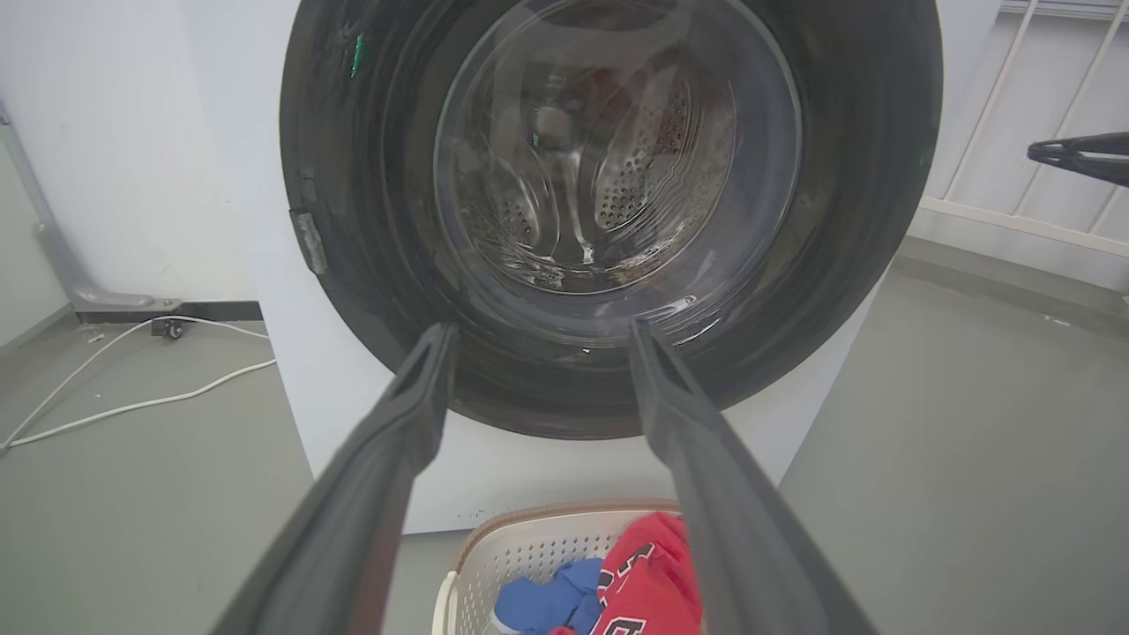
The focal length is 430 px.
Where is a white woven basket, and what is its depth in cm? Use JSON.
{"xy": [547, 536], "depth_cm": 47.7}
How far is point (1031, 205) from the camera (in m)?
1.391
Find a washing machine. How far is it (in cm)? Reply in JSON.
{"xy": [534, 170], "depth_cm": 38.4}
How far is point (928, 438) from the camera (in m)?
0.795
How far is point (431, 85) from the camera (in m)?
0.300
